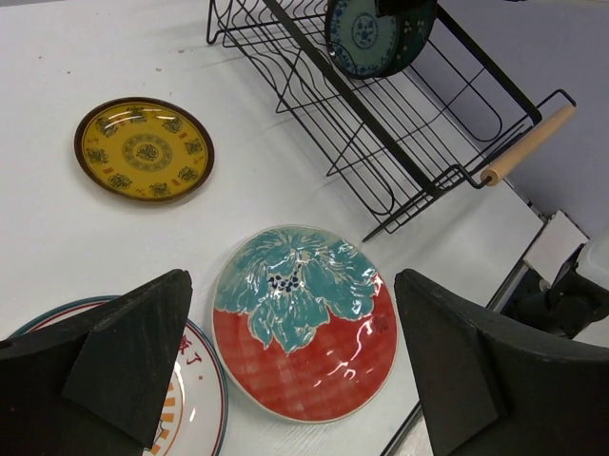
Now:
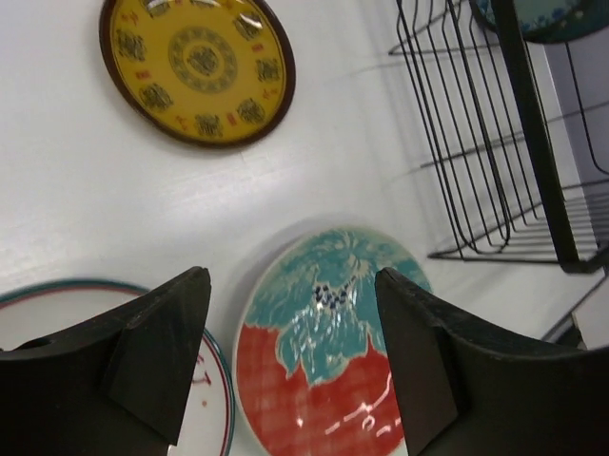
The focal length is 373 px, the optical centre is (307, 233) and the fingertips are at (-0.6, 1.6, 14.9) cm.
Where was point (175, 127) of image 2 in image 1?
[136, 195]
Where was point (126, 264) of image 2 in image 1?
[110, 285]
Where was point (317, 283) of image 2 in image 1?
[270, 275]
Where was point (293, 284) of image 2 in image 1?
[250, 278]
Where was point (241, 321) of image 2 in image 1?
[212, 307]
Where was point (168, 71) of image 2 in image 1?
[125, 164]
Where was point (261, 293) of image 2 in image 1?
[223, 285]
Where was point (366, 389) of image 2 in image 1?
[339, 349]
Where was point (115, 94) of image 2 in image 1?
[92, 185]
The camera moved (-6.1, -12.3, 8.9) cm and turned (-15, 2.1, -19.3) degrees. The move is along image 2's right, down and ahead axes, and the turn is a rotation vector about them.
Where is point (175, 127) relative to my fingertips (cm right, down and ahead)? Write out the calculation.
In image 1: (136, 195)
Lens distortion: small
Without the rotation = (136, 195) rotated by (15, -2.1, 19.3) degrees = (146, 27)
Disparity in y = 27 - 127 = -100 px
Pixels from centre = 27 - 233 = -206 px
Depth = (focal length · move down - pixels from centre · move ahead) / disparity = (373 · (-12.3) - (-206) · 8.9) / (-100) = (-4587.9 - (-1833.4)) / (-100) = -2754.5 / (-100) = 27.5 cm
Right of the camera = (x - centre x) · depth / focal length = (175 - 307) · 27.5 / 373 = -9.7 cm
Down from the camera = (y - centre y) · depth / focal length = (127 - 233) · 27.5 / 373 = -7.8 cm
Offset = (right, down, depth) - fingertips = (-9.7, -7.8, 27.5) - (-0.6, 1.6, 14.9) = (-9.1, -9.4, 12.6) cm
If I closed now, would that point be between the fingertips? no
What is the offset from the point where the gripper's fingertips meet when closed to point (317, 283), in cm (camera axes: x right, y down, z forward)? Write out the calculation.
In image 1: (270, 275)
Lens distortion: small
Without the rotation = (270, 275) rotated by (15, -2.1, 19.3) degrees = (260, 161)
Disparity in y = 161 - 283 = -122 px
Pixels from centre = 161 - 233 = -72 px
Depth = (focal length · move down - pixels from centre · move ahead) / disparity = (373 · (-12.3) - (-72) · 8.9) / (-122) = (-4587.9 - (-640.8)) / (-122) = -3947.1 / (-122) = 32.4 cm
Right of the camera = (x - centre x) · depth / focal length = (317 - 307) · 32.4 / 373 = 0.9 cm
Down from the camera = (y - centre y) · depth / focal length = (283 - 233) · 32.4 / 373 = 4.3 cm
Offset = (right, down, depth) - fingertips = (0.9, 4.3, 32.4) - (-0.6, 1.6, 14.9) = (1.5, 2.7, 17.5) cm
If I closed now, would that point be between the fingertips? no
